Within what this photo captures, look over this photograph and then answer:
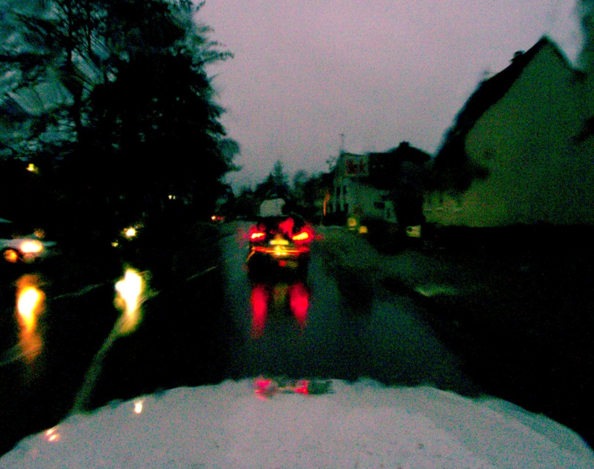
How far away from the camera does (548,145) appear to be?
19.3 metres

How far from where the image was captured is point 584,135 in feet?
33.8

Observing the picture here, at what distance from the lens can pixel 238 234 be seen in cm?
1255

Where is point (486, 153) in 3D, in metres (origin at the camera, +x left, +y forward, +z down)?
(-8.18, 18.75, -3.45)

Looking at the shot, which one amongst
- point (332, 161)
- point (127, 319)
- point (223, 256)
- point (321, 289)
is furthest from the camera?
point (332, 161)

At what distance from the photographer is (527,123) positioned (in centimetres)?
1907

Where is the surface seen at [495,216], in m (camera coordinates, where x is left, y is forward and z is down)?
(-8.55, 18.96, -0.77)

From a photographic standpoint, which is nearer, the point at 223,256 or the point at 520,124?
the point at 223,256

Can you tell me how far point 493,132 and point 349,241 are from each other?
28.9 feet

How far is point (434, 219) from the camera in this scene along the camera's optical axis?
2456cm

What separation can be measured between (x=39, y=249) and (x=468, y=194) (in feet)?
54.5

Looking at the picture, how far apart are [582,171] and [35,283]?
871 inches

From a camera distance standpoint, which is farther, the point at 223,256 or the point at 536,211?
the point at 536,211

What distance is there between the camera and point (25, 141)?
20.4m

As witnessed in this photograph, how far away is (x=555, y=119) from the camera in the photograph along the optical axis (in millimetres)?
19267

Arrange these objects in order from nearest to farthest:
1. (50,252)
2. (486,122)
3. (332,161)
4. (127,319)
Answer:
(127,319), (50,252), (486,122), (332,161)

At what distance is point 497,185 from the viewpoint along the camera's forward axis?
1894 centimetres

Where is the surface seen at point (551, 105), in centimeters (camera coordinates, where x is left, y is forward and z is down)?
(-1126, 1924, -566)

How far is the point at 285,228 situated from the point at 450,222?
39.4ft

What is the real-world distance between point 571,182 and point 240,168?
1809 centimetres

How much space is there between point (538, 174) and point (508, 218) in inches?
94.4

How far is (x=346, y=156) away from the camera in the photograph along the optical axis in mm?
36168
